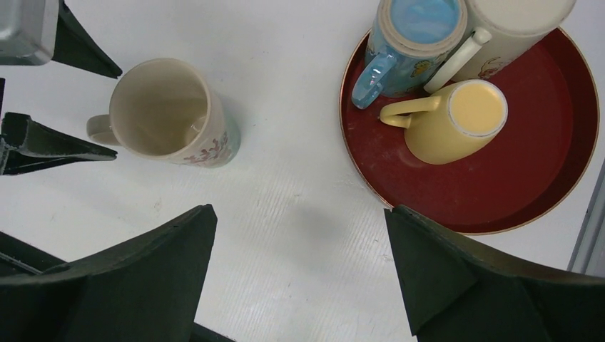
hey which is further back, the yellow mug or the red tray
The red tray.

What's the distance to the handle at <479, 37> from the camera position?
29.0cm.

How long is the yellow mug in actual size?
11.4cm.

